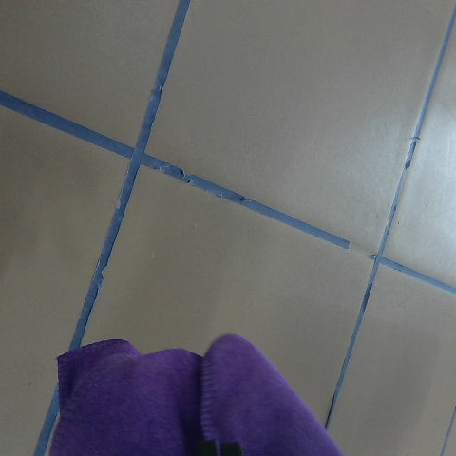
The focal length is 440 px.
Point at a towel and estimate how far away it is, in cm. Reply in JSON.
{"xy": [131, 403], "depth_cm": 18.5}
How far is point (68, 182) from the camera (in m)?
0.350
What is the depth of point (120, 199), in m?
0.377
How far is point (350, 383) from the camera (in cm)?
62.2
